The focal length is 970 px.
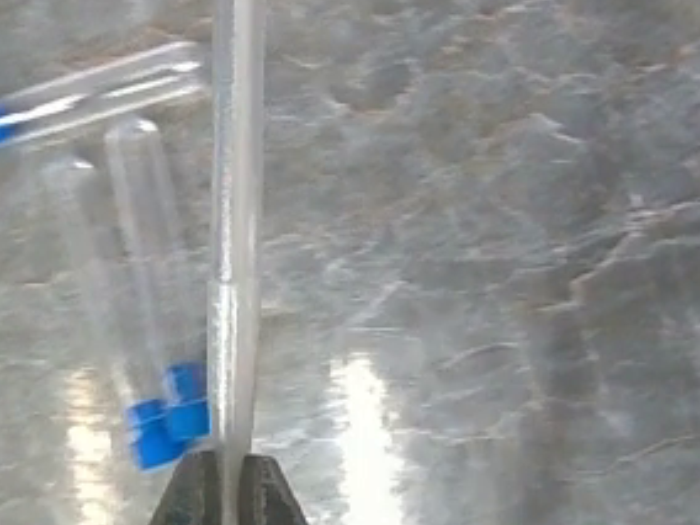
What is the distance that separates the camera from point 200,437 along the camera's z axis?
9.75 inches

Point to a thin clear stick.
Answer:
[237, 119]

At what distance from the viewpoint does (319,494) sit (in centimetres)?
23.9

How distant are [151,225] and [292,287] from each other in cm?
4.4

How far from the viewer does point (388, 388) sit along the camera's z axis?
0.760 feet

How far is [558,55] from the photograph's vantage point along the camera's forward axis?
215mm

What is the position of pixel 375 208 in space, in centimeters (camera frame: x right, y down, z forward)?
(0.6, -1.2, 23.1)

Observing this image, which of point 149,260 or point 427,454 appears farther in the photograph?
point 149,260

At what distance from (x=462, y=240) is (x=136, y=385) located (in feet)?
0.324

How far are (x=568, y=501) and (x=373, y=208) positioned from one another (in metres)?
0.080

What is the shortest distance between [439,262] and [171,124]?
81mm

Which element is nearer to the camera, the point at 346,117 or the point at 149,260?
the point at 346,117

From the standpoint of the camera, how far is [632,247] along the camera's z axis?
0.210 m

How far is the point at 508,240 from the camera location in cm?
22.0

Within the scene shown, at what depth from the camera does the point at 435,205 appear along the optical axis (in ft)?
0.742

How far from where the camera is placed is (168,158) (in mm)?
253

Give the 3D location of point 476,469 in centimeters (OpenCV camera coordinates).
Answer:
(2.9, 4.8, 22.4)
